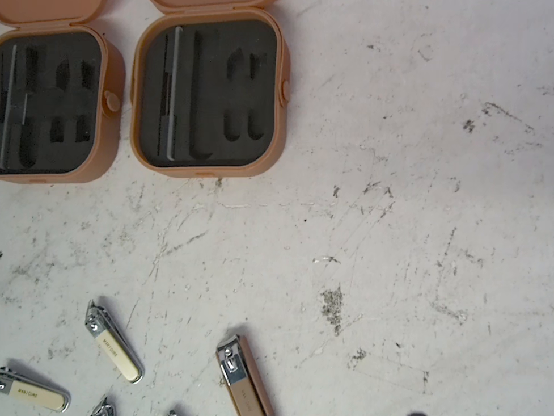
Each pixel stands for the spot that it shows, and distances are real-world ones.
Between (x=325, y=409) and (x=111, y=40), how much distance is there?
0.985 ft

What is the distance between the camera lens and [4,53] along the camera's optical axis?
0.332 meters

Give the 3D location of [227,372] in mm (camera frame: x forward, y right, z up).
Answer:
(243, -29, -95)

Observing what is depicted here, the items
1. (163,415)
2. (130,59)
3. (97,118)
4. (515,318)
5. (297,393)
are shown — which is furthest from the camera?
(130,59)

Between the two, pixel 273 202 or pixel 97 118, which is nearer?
pixel 273 202

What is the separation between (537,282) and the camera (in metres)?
0.209

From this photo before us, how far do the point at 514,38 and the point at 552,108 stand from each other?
0.165ft

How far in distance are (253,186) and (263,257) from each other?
4.7cm

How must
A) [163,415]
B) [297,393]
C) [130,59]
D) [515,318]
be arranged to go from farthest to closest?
[130,59] > [163,415] > [297,393] > [515,318]

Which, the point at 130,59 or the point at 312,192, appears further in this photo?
the point at 130,59

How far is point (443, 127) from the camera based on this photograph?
23.9 cm

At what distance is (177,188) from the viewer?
0.291 meters

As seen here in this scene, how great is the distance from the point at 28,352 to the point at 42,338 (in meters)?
0.014

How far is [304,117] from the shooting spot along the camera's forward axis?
268 mm

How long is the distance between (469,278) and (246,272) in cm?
14.7

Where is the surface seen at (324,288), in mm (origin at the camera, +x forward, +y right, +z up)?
(249, 32, -50)

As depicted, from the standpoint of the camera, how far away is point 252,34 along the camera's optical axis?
0.274 metres

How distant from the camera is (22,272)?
321 millimetres

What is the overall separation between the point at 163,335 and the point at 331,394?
4.81 inches

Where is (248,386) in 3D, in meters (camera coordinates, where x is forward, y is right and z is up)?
(0.241, -0.017, -0.104)

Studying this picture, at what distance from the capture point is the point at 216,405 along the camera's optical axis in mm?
260

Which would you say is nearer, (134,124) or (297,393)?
(297,393)

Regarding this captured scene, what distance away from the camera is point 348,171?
0.833 feet
